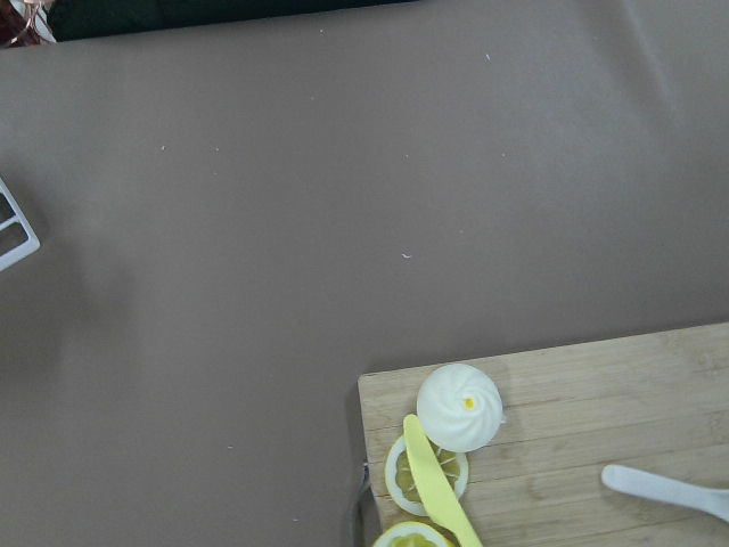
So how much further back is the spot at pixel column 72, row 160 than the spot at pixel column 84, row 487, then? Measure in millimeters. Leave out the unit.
84
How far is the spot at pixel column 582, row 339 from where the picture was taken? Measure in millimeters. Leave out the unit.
419
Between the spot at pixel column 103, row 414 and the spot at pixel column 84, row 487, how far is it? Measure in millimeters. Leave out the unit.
50
